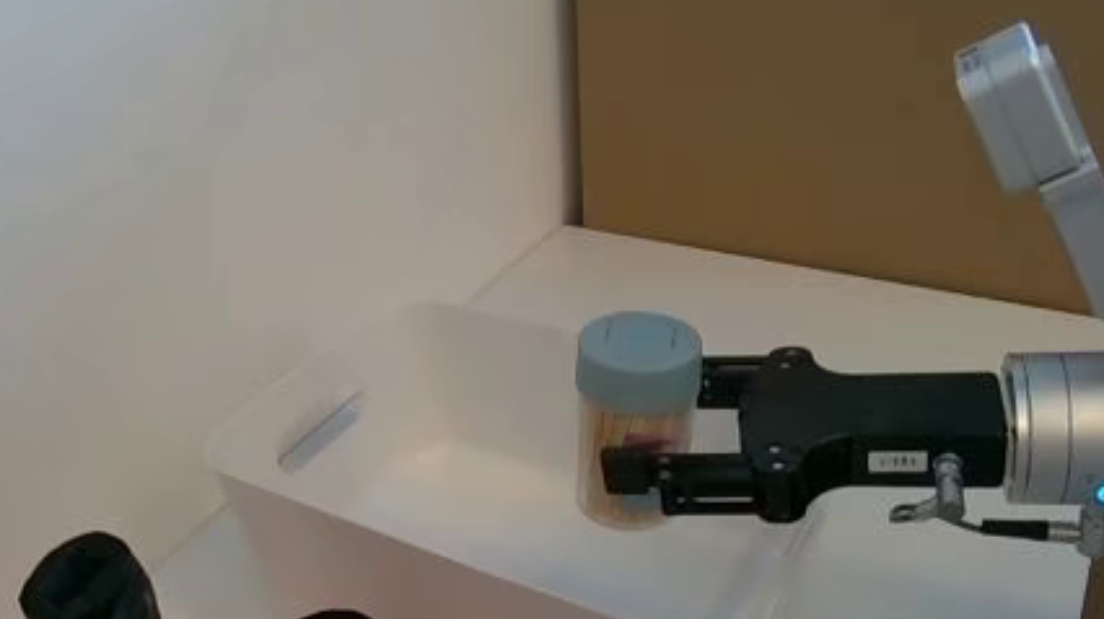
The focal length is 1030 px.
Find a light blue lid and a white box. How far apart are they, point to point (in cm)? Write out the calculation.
Light blue lid: pixel (641, 358), depth ≈ 39.7 cm
White box: pixel (400, 475), depth ≈ 67.8 cm
Gap across the image ≈ 14.2 cm
Depth gap = 67.8 - 39.7 = 28.1 cm
Distance = sqrt(gap across the image^2 + depth gap^2) = sqrt(14.2^2 + 28.1^2) = 31.5 cm
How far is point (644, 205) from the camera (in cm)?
94.4
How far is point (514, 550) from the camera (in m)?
0.62
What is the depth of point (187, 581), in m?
0.62
